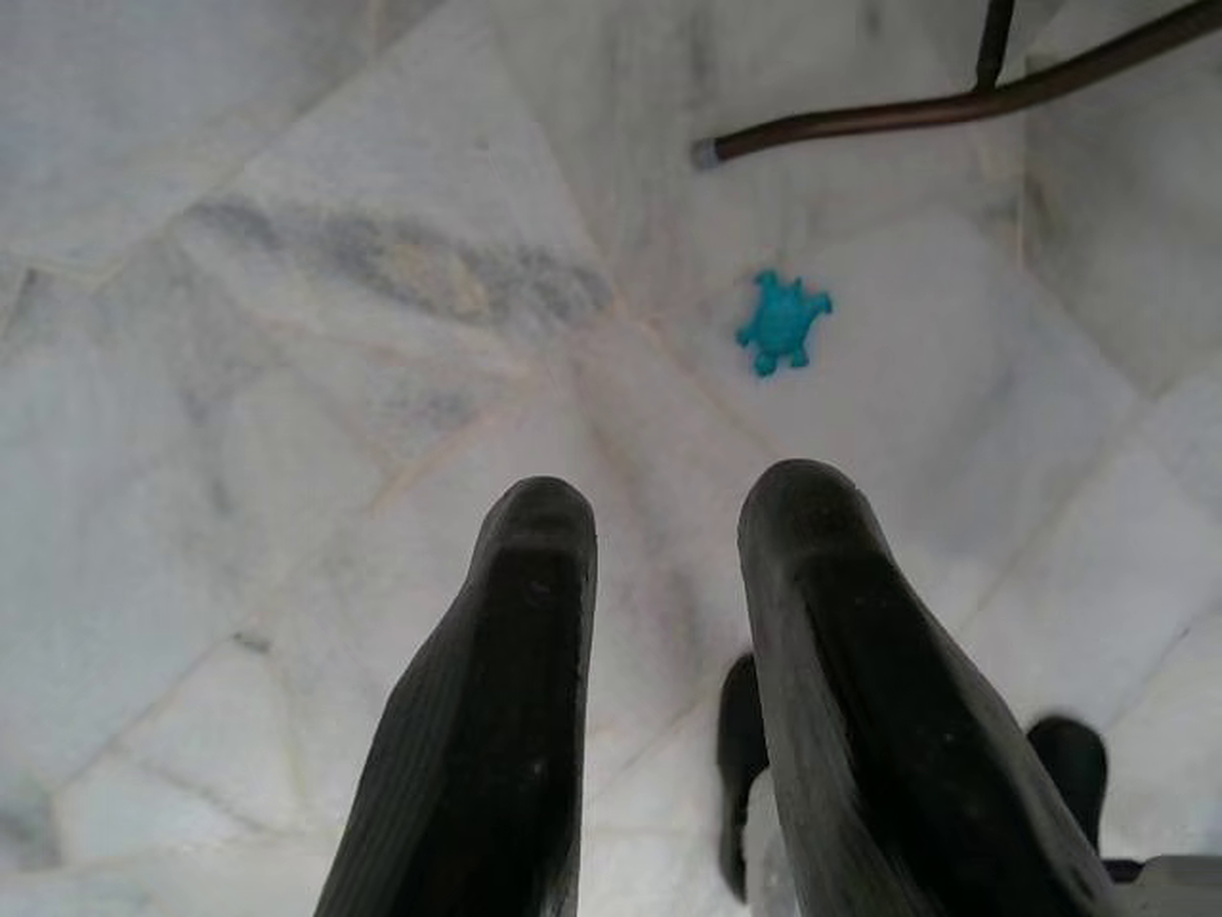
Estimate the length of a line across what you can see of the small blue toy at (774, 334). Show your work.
Physical span ≈ 9.4 cm
Edges: (756, 375), (801, 278)
Span in pixels = √((801 - 756)² + (375 - 278)²) = 107 px
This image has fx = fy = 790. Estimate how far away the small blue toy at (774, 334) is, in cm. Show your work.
Distance from the camera = focal length · physical span / span in pixels = 790 · 9.4 / 107 = 69.4 cm
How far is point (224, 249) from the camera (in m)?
0.692
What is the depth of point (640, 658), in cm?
65.4
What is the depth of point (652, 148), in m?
0.708
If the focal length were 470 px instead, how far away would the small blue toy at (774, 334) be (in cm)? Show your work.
Distance from the camera = focal length · physical span / span in pixels = 470 · 9.4 / 107 = 41.3 cm
